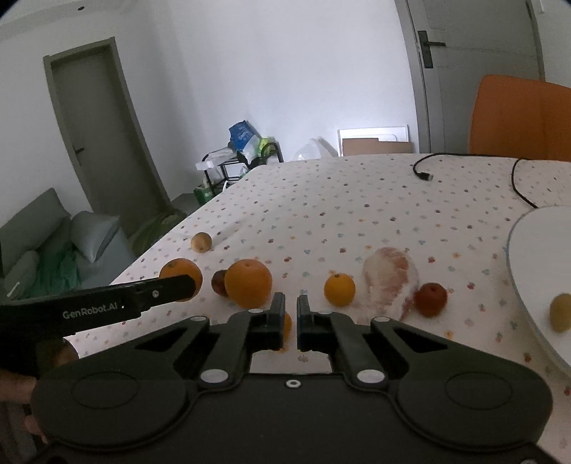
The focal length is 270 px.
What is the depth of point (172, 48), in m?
1.728
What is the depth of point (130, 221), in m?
2.341
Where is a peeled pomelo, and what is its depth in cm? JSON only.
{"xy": [389, 282], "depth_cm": 19.2}
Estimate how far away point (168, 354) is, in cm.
6.3
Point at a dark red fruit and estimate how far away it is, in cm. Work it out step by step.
Pixel: (220, 282)
Opposite edges: (218, 270), (219, 295)
Apparent span = √((219 - 218)² + (295 - 270)²) = 25 px
True span ≈ 2.4 cm
Distance = focal length · true span / apparent span = 270 · 2.4 / 25 = 25.9 cm
